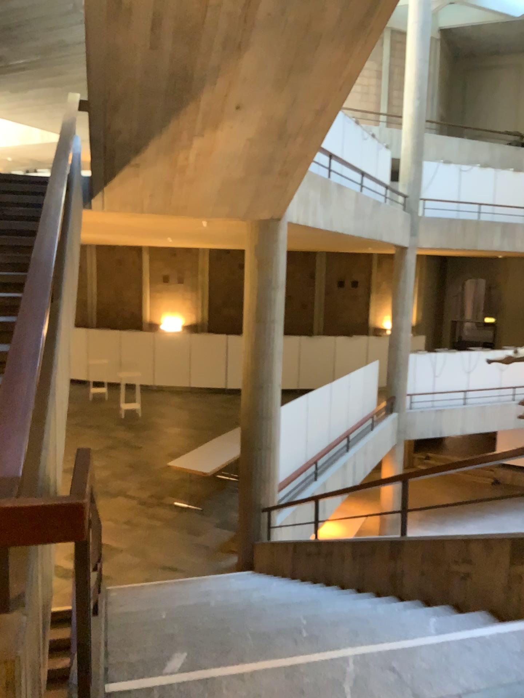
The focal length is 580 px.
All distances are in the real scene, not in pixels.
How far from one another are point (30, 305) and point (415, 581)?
2838 mm

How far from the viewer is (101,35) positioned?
4469 millimetres

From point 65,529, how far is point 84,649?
487 mm

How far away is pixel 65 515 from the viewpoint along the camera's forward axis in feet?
5.29

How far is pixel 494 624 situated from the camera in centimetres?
273

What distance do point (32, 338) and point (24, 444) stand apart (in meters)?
0.59

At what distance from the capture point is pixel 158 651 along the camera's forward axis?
8.90 feet

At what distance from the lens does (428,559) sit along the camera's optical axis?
11.8 ft

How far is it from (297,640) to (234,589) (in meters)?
1.99

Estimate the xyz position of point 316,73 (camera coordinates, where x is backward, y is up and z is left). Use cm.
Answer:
(-484, 222, -46)

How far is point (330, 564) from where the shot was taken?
4.76m

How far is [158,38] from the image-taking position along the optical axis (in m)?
4.55

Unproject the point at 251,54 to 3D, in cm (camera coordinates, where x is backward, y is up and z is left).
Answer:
(-475, 234, 8)

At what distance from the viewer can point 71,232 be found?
12.7 ft

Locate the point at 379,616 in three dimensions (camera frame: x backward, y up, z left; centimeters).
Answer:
(-306, -144, -62)

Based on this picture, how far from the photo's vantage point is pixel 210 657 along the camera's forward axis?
248 cm
